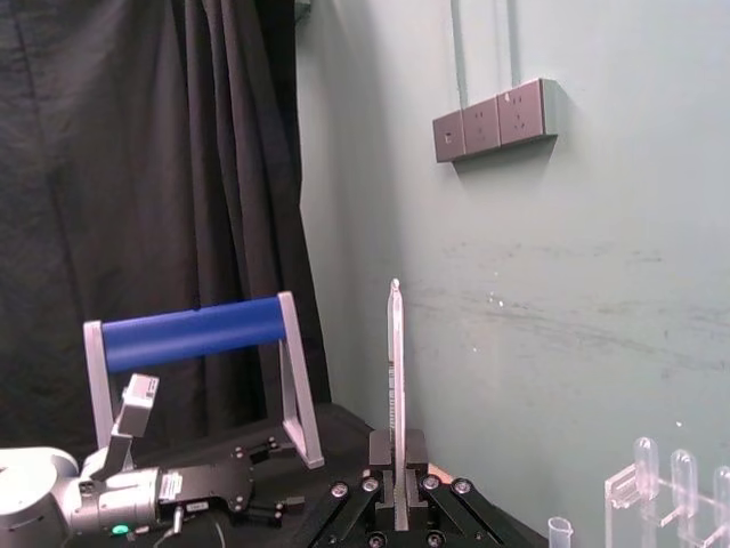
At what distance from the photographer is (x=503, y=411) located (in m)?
0.92

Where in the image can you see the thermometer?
(394,378)

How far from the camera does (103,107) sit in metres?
1.20

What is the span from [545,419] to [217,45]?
110.0cm

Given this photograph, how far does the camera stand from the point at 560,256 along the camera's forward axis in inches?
29.46

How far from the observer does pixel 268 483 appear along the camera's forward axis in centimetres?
68.8

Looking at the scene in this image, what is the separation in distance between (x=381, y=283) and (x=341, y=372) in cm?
46.8

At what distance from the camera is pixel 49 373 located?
122.5 cm

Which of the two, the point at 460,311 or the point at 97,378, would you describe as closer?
the point at 97,378

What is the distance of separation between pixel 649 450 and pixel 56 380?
1416 millimetres

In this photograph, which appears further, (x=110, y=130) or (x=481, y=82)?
(x=110, y=130)

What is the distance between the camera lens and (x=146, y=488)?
1.494 ft

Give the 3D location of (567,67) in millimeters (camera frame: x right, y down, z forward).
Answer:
(304, -328, 685)

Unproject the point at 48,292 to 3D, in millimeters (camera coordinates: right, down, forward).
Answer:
(-871, 31, 1207)

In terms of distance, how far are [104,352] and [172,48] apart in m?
0.93

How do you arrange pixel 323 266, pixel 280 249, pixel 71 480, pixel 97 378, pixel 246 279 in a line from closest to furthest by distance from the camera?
pixel 71 480 → pixel 97 378 → pixel 280 249 → pixel 246 279 → pixel 323 266

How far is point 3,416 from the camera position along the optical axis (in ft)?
3.96

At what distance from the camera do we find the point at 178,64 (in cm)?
119.3
